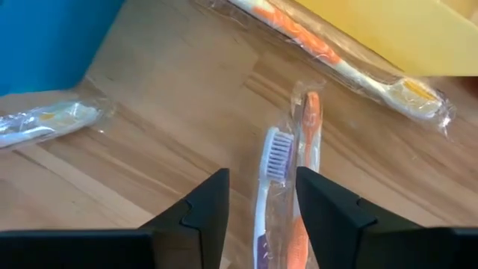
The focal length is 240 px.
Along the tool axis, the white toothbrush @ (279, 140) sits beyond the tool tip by 1.7 in.
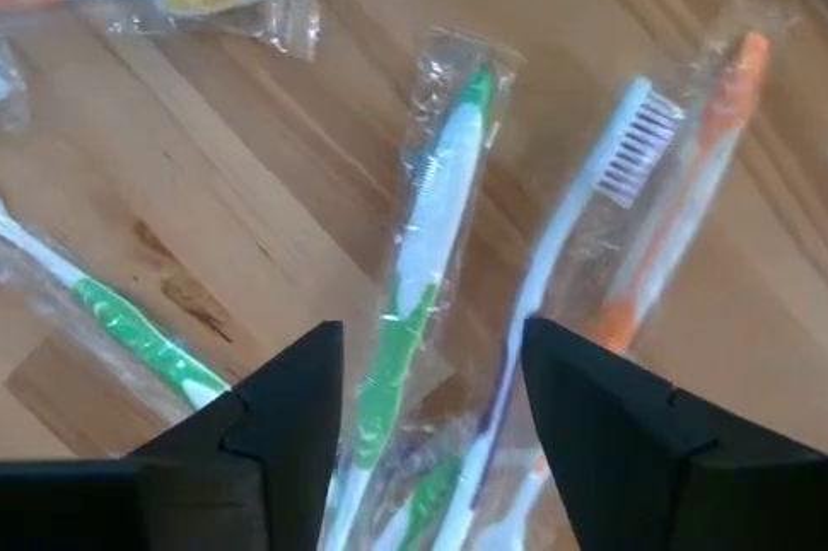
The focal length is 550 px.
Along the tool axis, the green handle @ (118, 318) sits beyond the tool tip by 2.5 in.
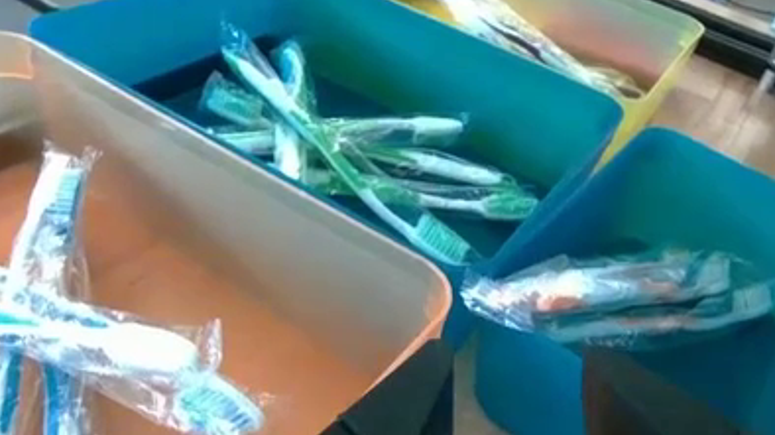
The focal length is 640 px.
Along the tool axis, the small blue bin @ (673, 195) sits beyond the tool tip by 9.7 in.
